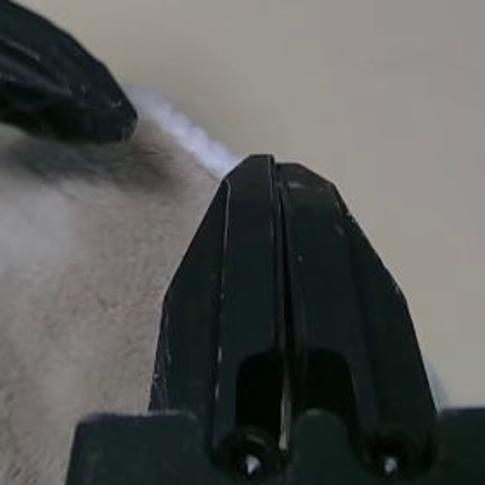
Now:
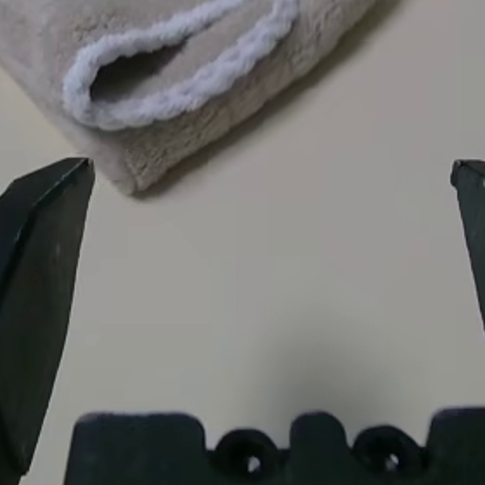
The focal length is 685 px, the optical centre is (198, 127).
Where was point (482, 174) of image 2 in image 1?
on the gripper
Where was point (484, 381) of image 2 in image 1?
out of view
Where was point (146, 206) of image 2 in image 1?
out of view
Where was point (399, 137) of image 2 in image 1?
out of view
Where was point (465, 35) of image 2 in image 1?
out of view
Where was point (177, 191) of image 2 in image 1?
out of view
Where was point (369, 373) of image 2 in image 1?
out of view
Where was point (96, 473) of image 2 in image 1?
on the gripper
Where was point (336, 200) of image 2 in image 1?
out of view
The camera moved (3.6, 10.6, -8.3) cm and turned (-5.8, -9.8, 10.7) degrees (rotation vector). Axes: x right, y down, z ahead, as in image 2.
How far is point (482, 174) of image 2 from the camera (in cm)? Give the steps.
Same point in image 1: it moves with the camera, so can't triangulate
Depth ≈ 11.2 cm
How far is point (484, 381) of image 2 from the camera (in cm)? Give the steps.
Same point in image 1: out of view, so can't triangulate
Depth ≈ 16.1 cm
